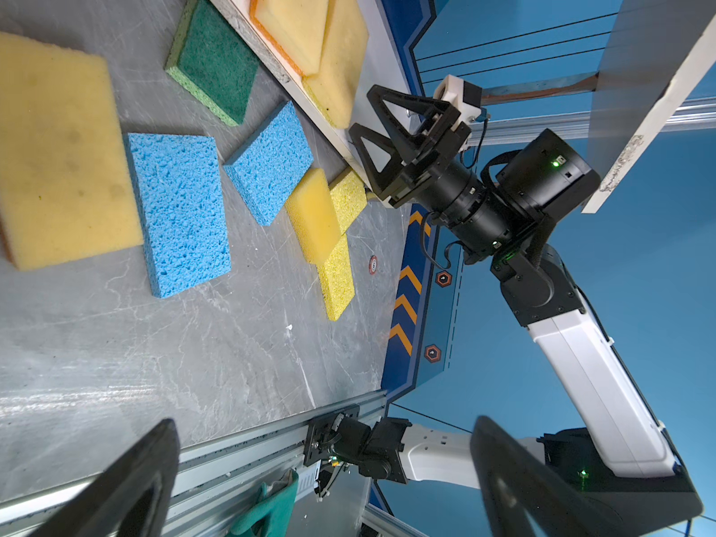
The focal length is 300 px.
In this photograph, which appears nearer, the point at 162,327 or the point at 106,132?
the point at 106,132

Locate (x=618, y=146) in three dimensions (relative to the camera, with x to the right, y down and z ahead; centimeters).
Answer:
(25.0, -11.2, 32.1)

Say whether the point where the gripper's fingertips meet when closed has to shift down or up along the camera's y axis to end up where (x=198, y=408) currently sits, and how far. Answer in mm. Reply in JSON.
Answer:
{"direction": "down", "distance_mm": 85}

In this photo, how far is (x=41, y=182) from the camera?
0.497 feet

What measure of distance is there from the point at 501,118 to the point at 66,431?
41.45 inches

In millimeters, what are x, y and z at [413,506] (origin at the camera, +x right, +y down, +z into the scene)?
(136, 572, 803)

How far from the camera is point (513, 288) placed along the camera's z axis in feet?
1.054

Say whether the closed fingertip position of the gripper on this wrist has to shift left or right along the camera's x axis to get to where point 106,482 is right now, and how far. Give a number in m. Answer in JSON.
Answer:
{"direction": "left", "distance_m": 0.045}

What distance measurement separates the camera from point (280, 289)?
39.1 centimetres

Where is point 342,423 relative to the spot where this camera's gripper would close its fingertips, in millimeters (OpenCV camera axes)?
(-22, 218, 467)

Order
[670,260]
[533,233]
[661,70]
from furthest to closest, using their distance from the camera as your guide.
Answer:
[670,260]
[533,233]
[661,70]

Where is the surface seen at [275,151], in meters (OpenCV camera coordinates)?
(-0.094, -0.123, 0.329)

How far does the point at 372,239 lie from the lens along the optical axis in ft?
2.152

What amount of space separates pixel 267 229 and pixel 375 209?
0.337 m

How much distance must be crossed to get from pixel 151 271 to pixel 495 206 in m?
0.334

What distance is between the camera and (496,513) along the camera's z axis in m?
0.089

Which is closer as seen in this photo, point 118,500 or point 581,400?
point 118,500

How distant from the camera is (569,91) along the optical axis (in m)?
0.472

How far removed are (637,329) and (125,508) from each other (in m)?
0.917

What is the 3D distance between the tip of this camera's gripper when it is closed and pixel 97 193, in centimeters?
20.2

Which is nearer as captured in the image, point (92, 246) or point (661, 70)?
point (92, 246)

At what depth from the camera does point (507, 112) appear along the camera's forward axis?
866 millimetres

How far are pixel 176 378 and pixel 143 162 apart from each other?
0.180 meters

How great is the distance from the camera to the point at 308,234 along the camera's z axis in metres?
0.398

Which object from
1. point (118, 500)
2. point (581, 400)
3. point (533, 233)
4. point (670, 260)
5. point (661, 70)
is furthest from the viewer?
point (670, 260)

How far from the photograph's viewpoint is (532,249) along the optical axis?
12.37 inches

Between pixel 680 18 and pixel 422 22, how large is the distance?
1.777ft
